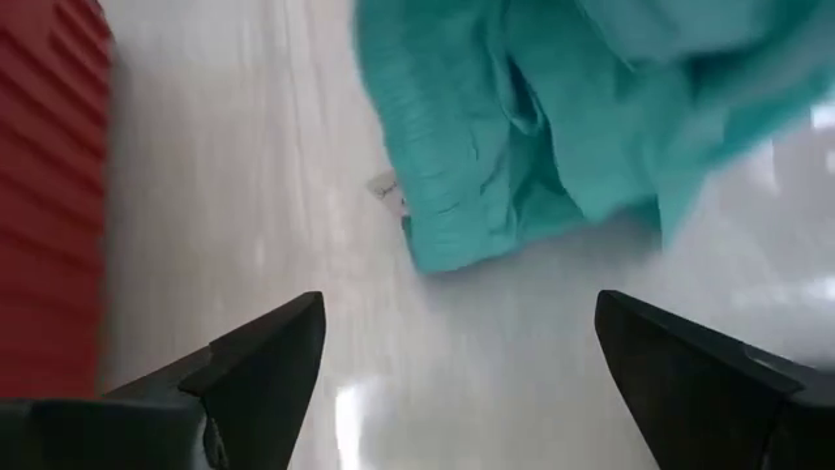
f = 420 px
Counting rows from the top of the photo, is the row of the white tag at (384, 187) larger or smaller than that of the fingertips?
Smaller.
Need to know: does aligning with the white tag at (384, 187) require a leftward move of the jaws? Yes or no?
Yes.
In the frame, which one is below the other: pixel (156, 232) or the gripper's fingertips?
The gripper's fingertips.
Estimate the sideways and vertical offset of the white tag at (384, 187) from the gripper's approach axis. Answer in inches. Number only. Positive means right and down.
(-1.6, 0.8)
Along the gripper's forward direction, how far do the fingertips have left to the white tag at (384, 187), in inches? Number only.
9.3
